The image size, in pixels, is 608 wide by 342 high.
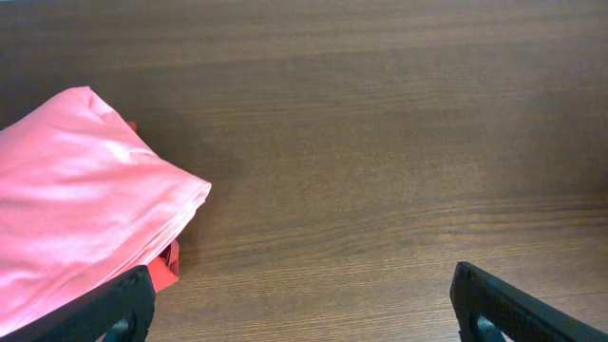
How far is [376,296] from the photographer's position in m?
0.302

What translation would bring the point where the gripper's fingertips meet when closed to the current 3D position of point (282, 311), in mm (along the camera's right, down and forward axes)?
(-22, 101, 202)

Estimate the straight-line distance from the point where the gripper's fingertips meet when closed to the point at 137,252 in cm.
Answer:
21.1

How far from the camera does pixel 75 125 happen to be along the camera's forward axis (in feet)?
0.938

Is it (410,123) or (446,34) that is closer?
(410,123)

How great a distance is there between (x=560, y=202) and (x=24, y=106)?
65.8 cm

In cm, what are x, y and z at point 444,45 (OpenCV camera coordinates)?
(19.3, -17.8, 43.1)

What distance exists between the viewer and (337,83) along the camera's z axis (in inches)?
15.97

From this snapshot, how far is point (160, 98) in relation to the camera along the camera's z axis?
0.397 metres

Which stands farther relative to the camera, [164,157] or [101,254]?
[164,157]

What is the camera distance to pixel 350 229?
1.078ft

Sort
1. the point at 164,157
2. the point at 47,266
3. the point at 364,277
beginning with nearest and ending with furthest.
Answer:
the point at 47,266, the point at 364,277, the point at 164,157

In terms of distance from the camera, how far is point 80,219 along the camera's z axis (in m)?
0.251

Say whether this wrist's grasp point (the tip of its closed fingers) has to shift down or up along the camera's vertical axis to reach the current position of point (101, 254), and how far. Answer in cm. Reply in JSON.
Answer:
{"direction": "down", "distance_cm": 3.2}

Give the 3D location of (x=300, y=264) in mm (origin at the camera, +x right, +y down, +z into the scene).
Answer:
(-6, 95, 314)

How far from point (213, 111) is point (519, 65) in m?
0.415

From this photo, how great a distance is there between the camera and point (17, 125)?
0.278 meters

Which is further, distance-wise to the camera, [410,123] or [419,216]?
[410,123]

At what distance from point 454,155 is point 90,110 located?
0.404 meters

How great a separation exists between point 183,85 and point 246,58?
0.092 meters

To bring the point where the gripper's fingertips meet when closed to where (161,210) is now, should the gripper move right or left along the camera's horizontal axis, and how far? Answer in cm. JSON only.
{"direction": "left", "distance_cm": 12.7}

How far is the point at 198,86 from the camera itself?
40.4cm

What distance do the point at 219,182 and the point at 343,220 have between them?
145 mm

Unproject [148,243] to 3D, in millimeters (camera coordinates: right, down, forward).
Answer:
(-133, 61, 258)

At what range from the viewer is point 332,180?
351mm

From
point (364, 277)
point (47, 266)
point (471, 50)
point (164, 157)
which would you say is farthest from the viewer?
point (471, 50)

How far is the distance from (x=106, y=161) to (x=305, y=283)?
0.220 meters
